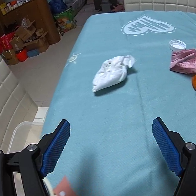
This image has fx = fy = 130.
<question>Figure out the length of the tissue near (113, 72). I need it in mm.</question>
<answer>73 mm</answer>
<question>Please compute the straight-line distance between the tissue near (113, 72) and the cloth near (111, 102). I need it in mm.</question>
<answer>46 mm</answer>
